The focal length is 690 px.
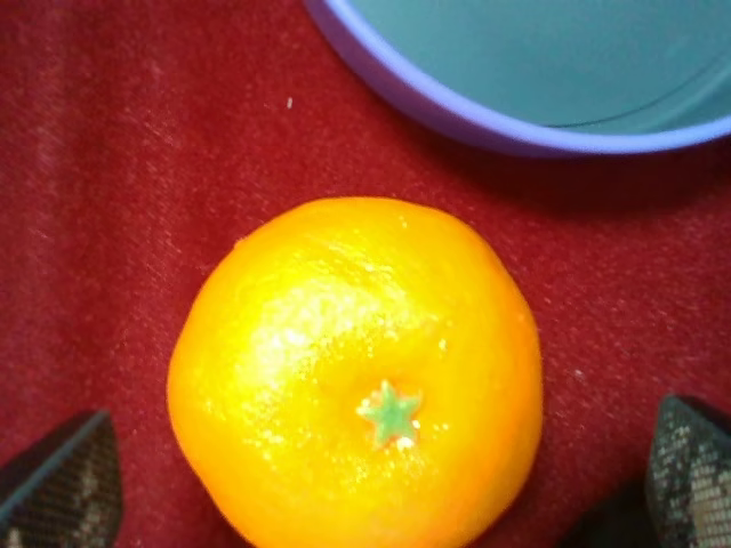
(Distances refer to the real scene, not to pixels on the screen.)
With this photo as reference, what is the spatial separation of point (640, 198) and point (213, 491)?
0.420ft

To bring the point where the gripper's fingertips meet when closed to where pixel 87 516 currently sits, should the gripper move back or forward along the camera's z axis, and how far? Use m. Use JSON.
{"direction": "back", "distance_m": 0.019}

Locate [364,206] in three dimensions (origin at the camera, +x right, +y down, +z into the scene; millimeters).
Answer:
(0, -14, 133)

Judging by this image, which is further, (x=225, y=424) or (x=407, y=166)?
(x=407, y=166)

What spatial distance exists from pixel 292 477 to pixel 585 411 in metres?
0.095

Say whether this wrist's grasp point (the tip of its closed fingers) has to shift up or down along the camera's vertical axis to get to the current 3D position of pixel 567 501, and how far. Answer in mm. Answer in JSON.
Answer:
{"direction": "down", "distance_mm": 28}

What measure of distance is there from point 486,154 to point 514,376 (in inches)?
2.73

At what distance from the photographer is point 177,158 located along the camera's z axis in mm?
165

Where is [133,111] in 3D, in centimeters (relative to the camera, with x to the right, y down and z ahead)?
(-5.4, -3.9, 16.4)

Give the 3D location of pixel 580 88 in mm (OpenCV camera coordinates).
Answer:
(55, -48, 176)

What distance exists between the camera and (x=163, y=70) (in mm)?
164

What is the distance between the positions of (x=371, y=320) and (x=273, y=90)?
76 mm

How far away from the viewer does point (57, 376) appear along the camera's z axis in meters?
0.164

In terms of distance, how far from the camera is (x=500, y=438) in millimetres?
124

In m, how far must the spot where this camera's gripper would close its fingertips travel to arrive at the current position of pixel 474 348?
0.024

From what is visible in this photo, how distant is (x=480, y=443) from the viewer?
121 mm

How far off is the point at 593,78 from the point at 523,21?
23 mm

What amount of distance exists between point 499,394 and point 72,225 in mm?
106

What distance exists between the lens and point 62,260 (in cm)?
16.3

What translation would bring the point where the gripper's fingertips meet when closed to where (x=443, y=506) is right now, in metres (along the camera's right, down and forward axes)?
(0.009, 0.009, 0.001)

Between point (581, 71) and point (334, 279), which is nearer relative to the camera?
point (334, 279)

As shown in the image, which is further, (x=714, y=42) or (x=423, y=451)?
(x=714, y=42)

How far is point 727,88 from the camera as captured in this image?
0.167 m

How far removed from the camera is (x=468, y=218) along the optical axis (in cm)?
17.5

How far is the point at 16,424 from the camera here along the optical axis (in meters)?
0.163
